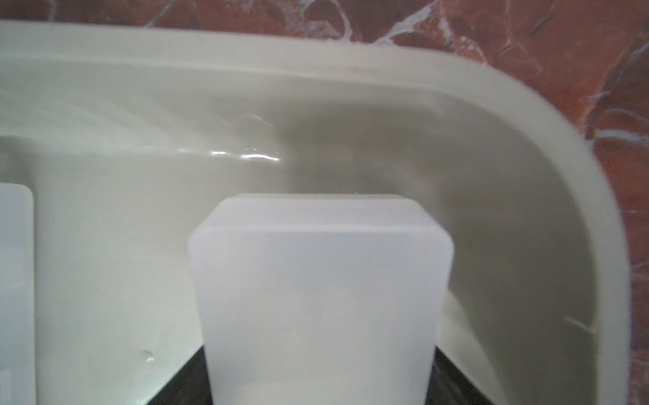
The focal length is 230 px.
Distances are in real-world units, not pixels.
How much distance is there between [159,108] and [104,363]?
142 millimetres

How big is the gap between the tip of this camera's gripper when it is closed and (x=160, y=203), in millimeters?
100

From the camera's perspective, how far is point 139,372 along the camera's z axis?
5.09 inches

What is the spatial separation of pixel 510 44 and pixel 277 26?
4.54 inches

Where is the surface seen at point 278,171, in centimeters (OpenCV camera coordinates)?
(-2.0, -1.5, 11.6)

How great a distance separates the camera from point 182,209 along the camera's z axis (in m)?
0.119

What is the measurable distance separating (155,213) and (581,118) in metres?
0.221

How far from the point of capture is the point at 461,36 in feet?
0.368

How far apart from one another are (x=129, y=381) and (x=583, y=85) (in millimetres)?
282

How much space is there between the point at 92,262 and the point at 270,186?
10.6 centimetres

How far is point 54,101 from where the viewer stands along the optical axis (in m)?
0.081

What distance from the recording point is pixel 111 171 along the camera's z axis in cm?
11.8

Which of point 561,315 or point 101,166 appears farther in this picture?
point 101,166

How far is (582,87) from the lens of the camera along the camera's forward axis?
0.367 feet

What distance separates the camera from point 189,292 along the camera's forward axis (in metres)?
0.124

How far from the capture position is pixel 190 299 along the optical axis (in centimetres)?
12.4

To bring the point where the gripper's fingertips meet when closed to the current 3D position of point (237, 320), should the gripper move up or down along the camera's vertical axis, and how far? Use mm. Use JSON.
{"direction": "up", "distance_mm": 23}

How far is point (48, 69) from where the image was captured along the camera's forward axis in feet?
0.202

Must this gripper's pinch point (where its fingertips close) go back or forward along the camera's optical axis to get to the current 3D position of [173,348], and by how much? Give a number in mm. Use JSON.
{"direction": "forward", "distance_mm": 32}

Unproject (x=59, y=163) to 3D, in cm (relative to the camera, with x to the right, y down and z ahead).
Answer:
(-13.4, -1.9, 11.8)

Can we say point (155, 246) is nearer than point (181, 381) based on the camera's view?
No

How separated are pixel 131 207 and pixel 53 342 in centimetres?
8.9

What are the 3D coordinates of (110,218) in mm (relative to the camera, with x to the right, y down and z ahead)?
(-110, 8, 121)

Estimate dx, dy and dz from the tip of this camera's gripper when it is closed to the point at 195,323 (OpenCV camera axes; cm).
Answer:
(-6.8, 1.2, 3.0)

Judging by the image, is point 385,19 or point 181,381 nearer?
point 181,381
